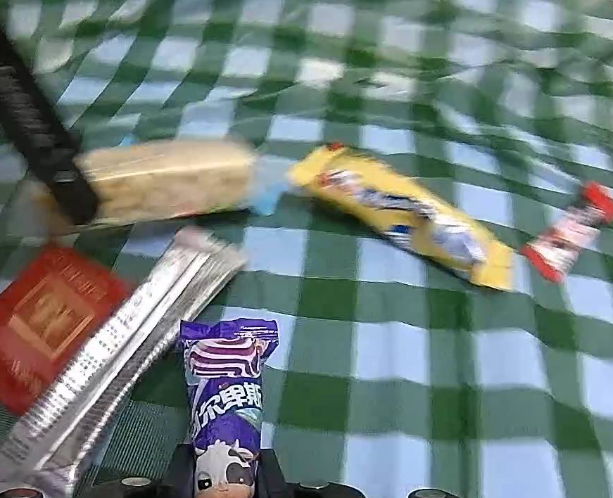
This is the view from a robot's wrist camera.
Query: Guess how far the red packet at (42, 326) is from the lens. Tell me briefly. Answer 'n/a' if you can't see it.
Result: Depth: 20 cm.
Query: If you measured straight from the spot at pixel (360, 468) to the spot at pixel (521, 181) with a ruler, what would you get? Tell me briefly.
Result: Around 23 cm.
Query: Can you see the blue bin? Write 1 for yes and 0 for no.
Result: 0
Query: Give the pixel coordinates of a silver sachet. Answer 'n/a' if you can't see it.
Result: (119, 372)
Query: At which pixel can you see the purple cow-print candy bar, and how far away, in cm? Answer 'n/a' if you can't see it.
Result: (229, 421), 13 cm
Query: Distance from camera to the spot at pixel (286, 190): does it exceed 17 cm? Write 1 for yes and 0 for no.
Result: 1
